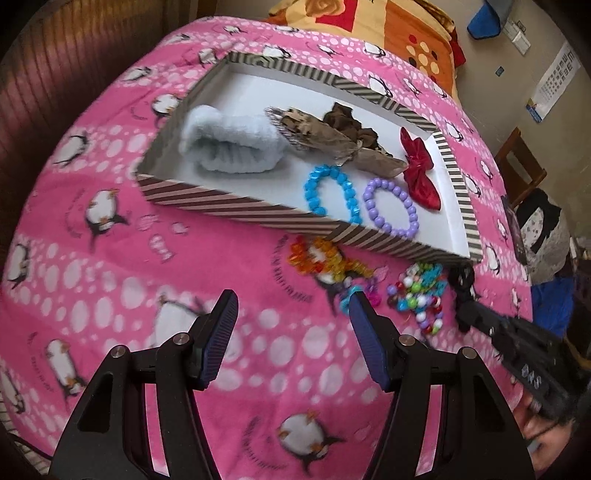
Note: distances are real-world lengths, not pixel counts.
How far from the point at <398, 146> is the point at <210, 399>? 340 mm
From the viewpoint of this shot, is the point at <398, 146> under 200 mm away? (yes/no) No
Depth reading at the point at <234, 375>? 126 mm
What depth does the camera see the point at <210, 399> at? 115 mm
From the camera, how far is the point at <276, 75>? 245 mm
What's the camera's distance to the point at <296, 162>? 201 mm
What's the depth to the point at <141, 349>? 114 mm
